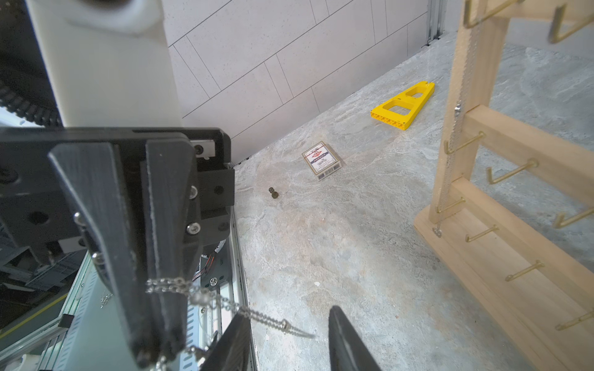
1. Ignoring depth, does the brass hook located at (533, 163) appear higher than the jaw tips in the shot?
Yes.
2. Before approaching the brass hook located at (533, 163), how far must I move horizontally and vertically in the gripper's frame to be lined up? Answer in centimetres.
18 cm to the right / 4 cm up.
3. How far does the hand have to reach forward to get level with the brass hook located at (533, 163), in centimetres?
8 cm.
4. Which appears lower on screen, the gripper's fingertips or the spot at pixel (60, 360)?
The spot at pixel (60, 360).
